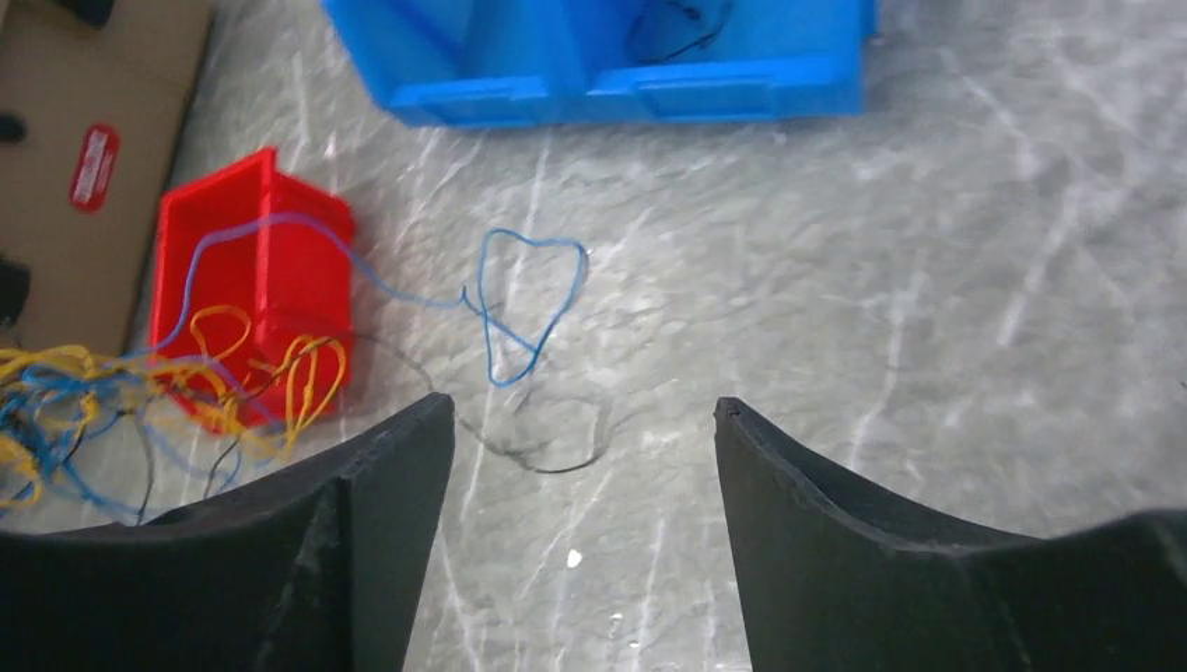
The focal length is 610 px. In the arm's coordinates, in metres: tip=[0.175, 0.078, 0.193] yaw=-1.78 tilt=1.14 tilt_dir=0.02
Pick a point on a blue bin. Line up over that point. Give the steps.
Blue bin: at (472, 63)
Where the gripper would land: (752, 439)
Error right in the picture ≈ -0.192 m
Error up in the picture ≈ 0.279 m
Picture right, in the arm's axes = (cos(yaw), sin(yaw)) = (cos(-1.78), sin(-1.78)) = (-0.208, -0.978)
Picture up, in the arm's axes = (-sin(yaw), cos(yaw)) = (0.978, -0.208)
Move = error right * picture right + error up * picture up = -0.192 * (-0.208, -0.978) + 0.279 * (0.978, -0.208) = (0.313, 0.130) m
New position = tip + move = (0.175, 0.078) + (0.313, 0.130) = (0.488, 0.208) m
Distance to move = sqrt(0.313^2 + 0.130^2) = 0.339 m
Lined up before moving (within 0.02 m)? 0.339 >= 0.02, so no
